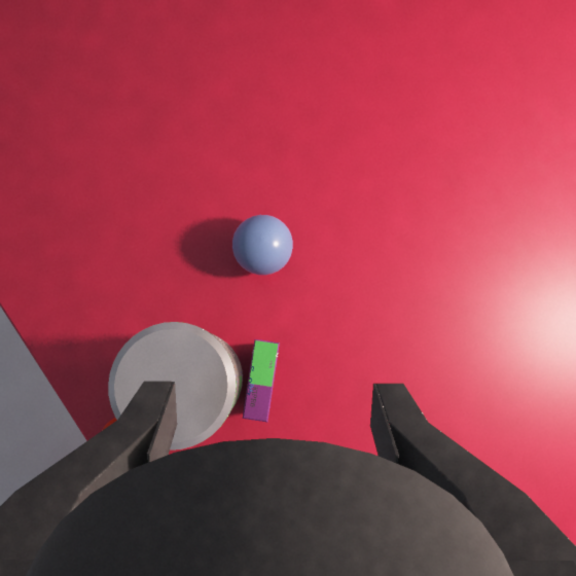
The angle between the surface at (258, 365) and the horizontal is 0 degrees.
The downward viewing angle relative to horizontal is 82 degrees.
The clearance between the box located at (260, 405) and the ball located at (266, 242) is 2 inches.
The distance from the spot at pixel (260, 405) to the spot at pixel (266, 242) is 4 inches.
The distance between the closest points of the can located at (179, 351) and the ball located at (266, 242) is 2 inches.
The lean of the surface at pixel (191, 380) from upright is 90 degrees.
